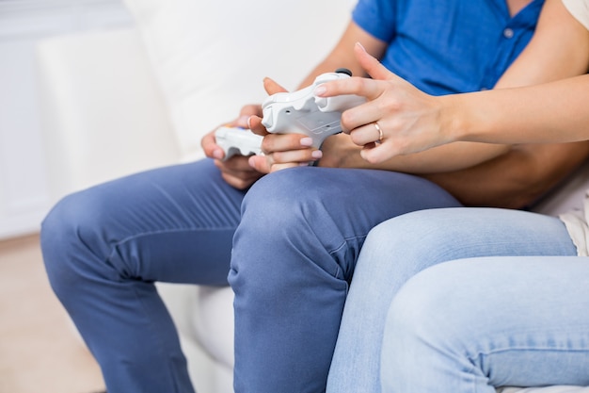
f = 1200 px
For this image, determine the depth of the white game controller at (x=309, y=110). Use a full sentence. The distance between the camera and the white game controller at (x=309, y=110) comes out to 4.8 ft.
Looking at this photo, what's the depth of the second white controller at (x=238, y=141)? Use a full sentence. From where the picture was taken, the second white controller at (x=238, y=141) is about 5.5 ft away.
